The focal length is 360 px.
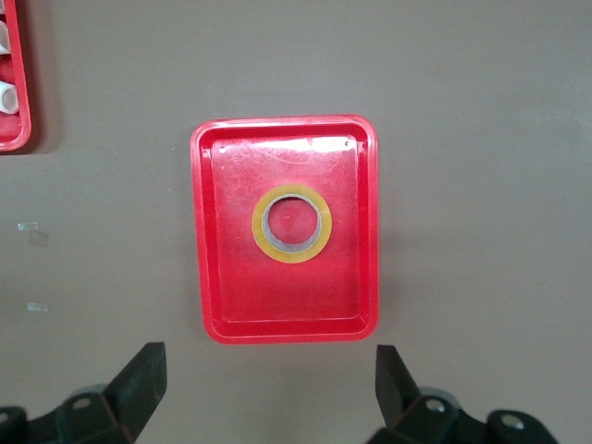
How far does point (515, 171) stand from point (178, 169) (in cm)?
50.8

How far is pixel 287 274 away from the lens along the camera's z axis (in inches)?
21.99

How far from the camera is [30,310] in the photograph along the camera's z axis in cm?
57.2

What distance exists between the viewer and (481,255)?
550 mm

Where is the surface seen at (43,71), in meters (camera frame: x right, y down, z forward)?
(-0.376, -0.225, 0.524)

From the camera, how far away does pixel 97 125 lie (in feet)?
1.751

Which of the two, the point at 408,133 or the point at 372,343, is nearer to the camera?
the point at 408,133

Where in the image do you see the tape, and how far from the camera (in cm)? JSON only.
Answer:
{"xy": [291, 224], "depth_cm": 54.9}

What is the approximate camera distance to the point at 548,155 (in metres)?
0.529

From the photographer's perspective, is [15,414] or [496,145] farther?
[496,145]

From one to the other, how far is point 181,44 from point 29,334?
520mm

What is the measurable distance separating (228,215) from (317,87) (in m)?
0.232

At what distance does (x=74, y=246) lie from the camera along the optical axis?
558 mm

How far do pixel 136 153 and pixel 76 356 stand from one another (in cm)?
34.9

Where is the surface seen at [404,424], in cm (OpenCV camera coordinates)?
(3.0, 5.6, 9.9)

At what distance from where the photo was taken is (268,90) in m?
0.523

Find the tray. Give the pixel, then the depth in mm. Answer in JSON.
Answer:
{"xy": [206, 231], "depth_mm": 527}

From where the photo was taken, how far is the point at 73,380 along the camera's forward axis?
587 millimetres

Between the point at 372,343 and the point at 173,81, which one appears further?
the point at 372,343
